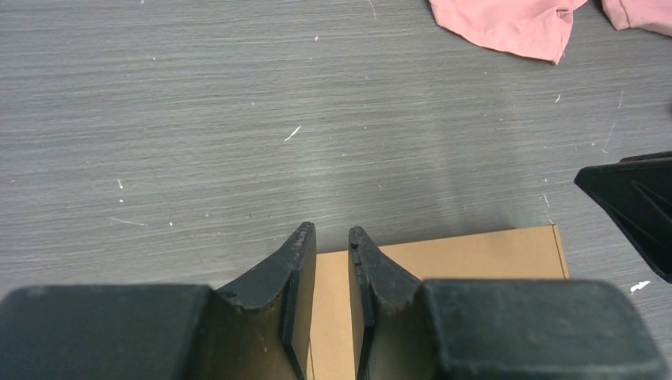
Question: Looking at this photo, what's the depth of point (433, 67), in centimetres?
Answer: Approximately 42.1 centimetres

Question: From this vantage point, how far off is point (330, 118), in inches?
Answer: Approximately 15.5 inches

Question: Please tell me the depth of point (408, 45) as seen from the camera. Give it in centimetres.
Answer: Approximately 42.2 centimetres

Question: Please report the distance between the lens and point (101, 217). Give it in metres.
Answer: Approximately 0.343 metres

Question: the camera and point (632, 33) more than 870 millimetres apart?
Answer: No

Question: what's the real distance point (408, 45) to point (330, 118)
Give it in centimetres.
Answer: Approximately 14.0 centimetres

